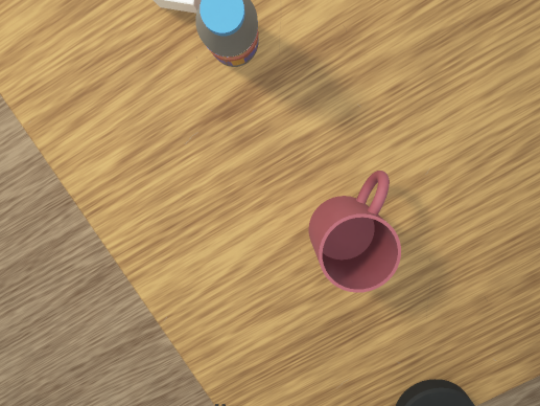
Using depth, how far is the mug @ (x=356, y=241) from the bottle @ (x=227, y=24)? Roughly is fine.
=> approx. 265 mm
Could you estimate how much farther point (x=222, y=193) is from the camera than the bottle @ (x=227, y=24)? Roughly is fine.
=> approx. 163 mm
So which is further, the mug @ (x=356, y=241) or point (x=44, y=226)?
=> point (x=44, y=226)
